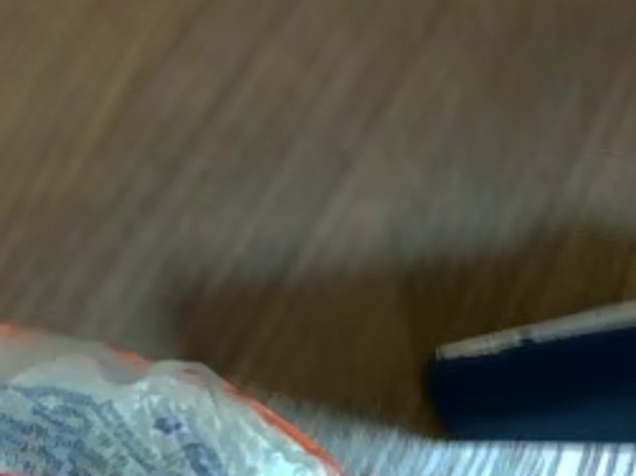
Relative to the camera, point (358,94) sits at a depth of 7.1 inches.
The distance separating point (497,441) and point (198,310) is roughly 2.6 inches.
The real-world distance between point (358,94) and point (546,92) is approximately 2.0 inches.
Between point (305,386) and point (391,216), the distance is 1.6 inches.
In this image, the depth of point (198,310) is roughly 6.0 inches.
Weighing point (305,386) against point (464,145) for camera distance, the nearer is point (305,386).
